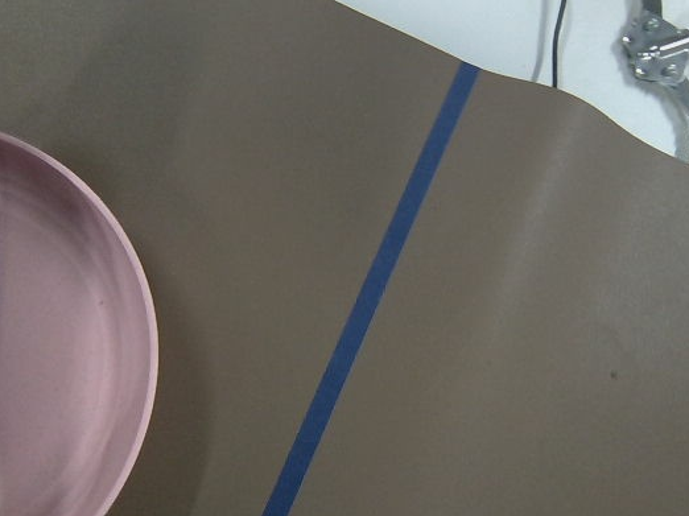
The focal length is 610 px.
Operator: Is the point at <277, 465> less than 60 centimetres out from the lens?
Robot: yes
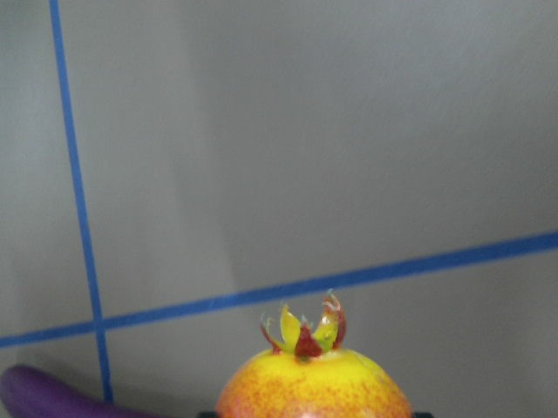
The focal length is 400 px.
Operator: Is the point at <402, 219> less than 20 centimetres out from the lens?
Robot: no
